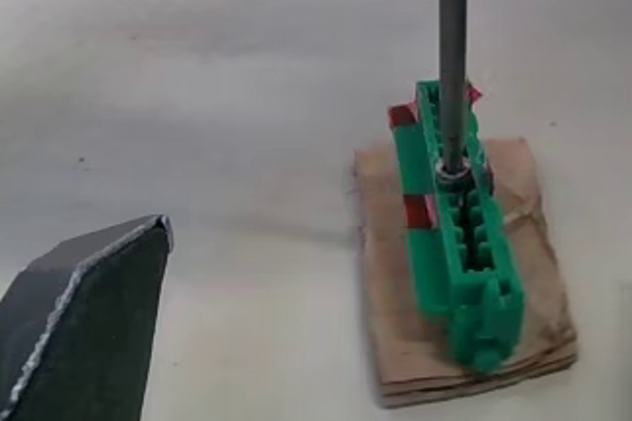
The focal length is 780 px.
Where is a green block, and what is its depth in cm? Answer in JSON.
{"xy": [465, 278], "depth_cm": 10.0}
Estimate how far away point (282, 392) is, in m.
0.101
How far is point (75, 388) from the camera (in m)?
0.069
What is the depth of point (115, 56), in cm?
16.2
